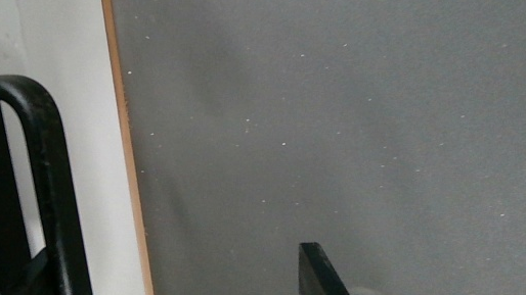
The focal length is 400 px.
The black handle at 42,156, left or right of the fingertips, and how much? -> Left by 40mm.
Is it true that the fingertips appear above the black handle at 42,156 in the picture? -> No.
